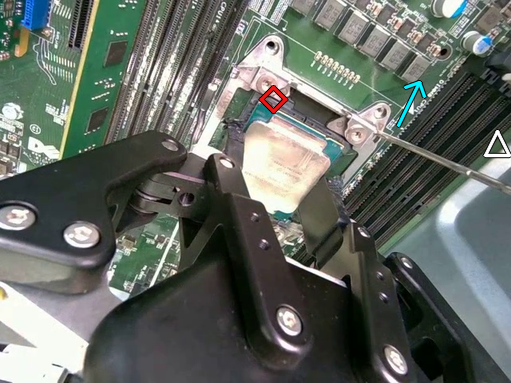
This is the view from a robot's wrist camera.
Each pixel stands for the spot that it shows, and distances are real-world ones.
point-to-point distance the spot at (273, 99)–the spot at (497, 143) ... 10.8 cm
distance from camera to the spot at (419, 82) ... 13.3 cm
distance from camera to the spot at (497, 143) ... 14.7 cm
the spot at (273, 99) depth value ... 13.6 cm
